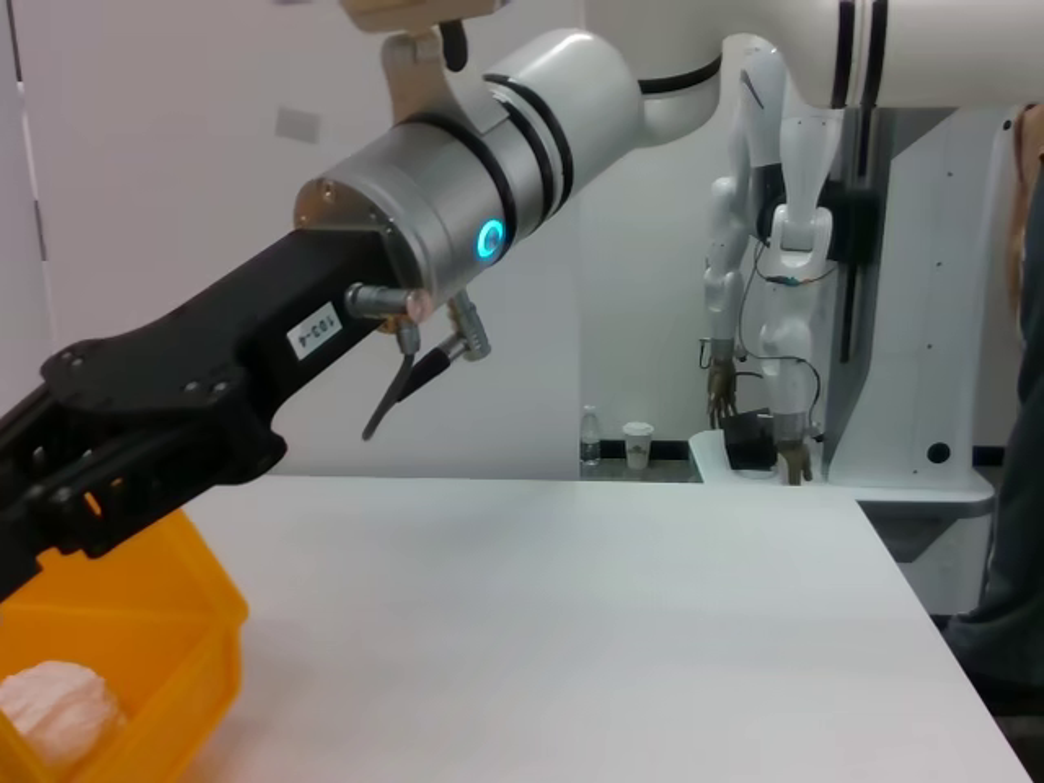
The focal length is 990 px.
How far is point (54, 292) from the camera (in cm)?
74.8
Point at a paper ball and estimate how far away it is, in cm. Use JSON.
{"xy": [59, 702], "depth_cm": 39.3}
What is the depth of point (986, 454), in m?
2.577
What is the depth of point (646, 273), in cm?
255.1
